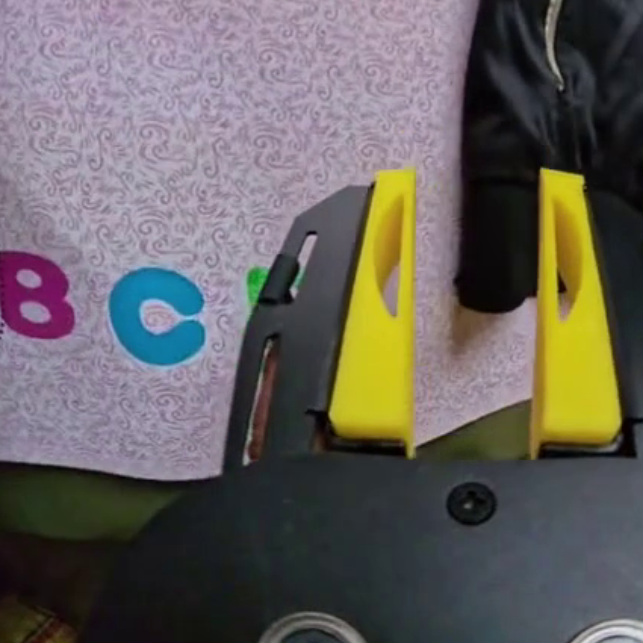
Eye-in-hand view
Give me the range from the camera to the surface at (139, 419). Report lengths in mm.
approximately 246 millimetres
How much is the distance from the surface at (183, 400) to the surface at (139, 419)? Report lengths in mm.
approximately 30 millimetres
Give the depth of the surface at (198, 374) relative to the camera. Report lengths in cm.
approximately 24.6 centimetres
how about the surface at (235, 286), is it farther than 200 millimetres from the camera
yes
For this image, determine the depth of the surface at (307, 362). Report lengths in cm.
approximately 8.2 centimetres
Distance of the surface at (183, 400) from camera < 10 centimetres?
no
